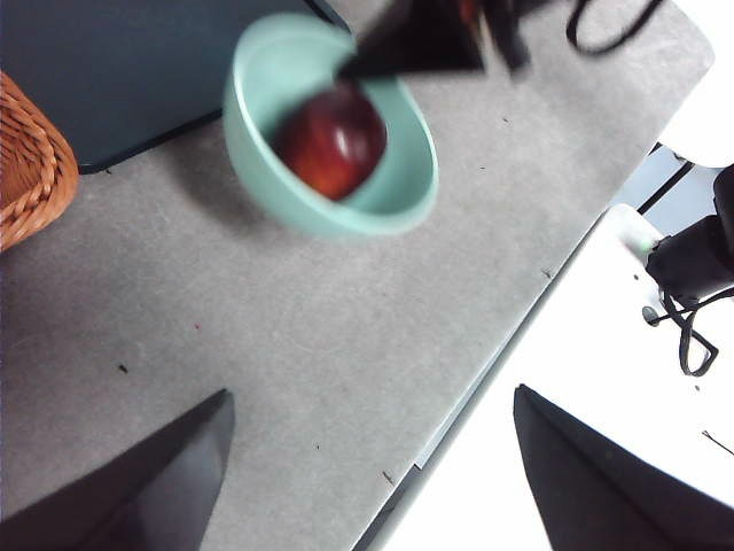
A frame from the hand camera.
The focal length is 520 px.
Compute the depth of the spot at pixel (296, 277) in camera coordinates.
Approximately 13 inches

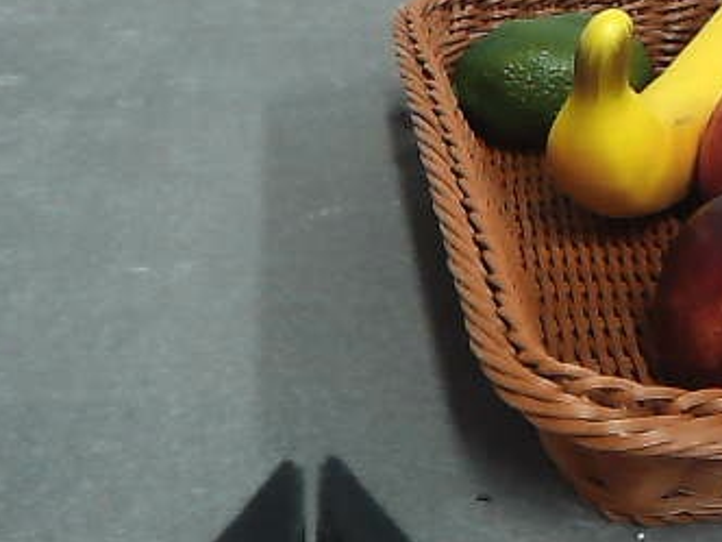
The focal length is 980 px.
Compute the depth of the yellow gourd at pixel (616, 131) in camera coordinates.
Approximately 13 inches

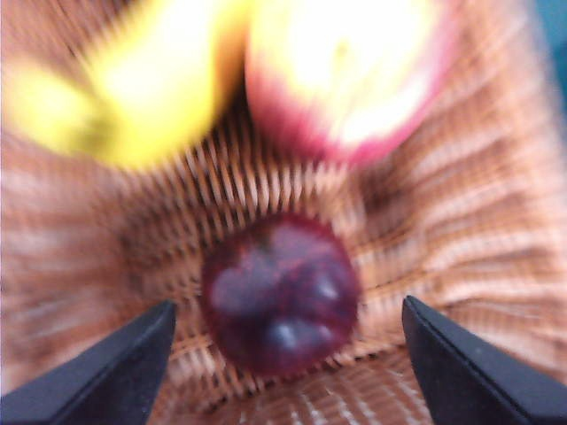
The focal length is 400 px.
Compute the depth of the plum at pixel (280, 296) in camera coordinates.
Approximately 5 inches

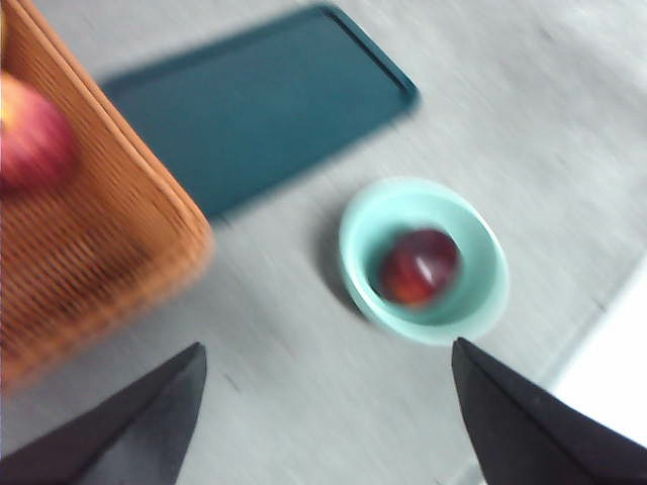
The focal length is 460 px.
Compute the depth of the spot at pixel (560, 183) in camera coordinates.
Approximately 18 inches

